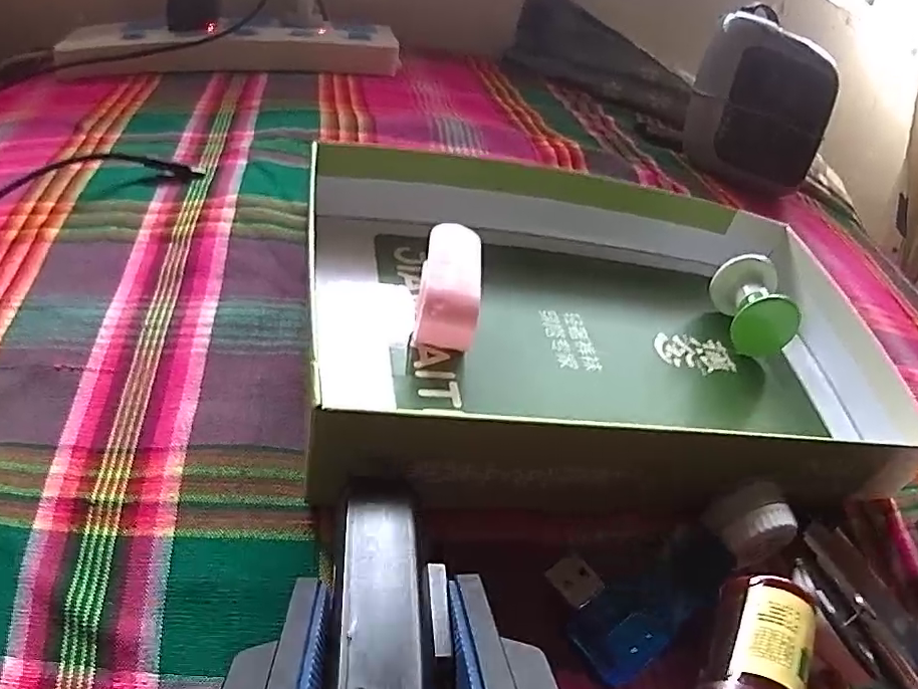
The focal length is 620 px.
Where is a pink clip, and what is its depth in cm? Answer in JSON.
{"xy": [452, 271], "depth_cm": 19.2}
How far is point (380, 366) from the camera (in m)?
0.193
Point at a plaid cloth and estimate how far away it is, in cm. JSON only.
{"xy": [6, 507], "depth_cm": 14.4}
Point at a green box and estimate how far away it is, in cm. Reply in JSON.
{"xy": [603, 385], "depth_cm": 20.4}
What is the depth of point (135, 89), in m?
0.343
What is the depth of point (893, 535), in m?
0.183
